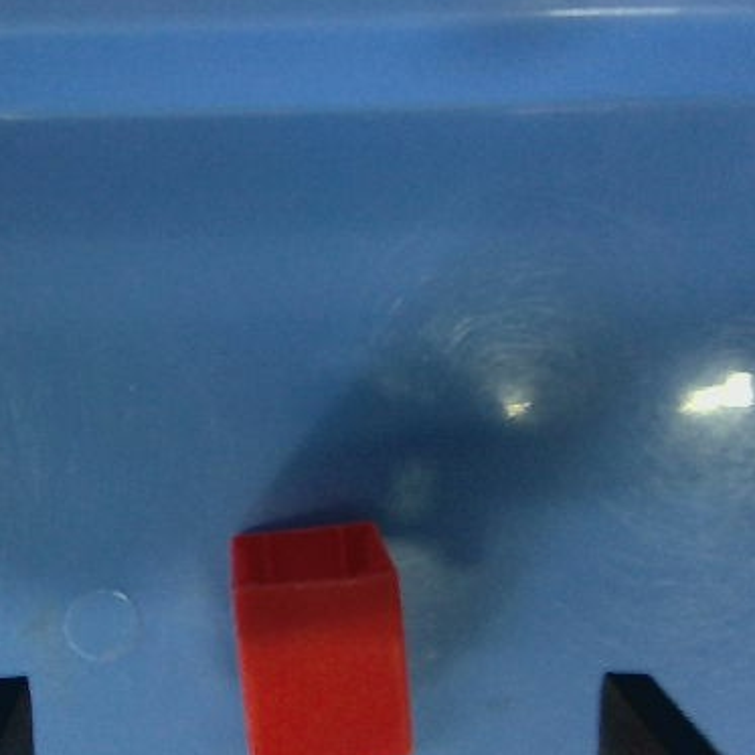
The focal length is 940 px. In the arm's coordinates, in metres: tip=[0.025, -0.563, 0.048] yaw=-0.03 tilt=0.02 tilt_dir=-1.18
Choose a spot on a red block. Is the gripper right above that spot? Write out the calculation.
Red block: pixel (316, 592)
Spot straight below the gripper: (315, 660)
Offset right in the image ≈ 0.001 m
Offset up in the image ≈ 0.012 m
Image right, in the arm's axes = (cos(yaw), sin(yaw)) = (cos(-0.03), sin(-0.03)) = (1.000, -0.030)
Image up, in the arm's axes = (-sin(yaw), cos(yaw)) = (0.030, 1.000)
Move = offset right × image right + offset up × image up = 0.001 × (1.000, -0.030) + 0.012 × (0.030, 1.000) = (0.001, 0.012) m
Goal = tip + move = (0.025, -0.563) + (0.001, 0.012) = (0.026, -0.551) m
Distance to move = √(0.001² + 0.012²) = 0.012 m
Lined up (within 0.02 m)? 0.012 < 0.02, so yes
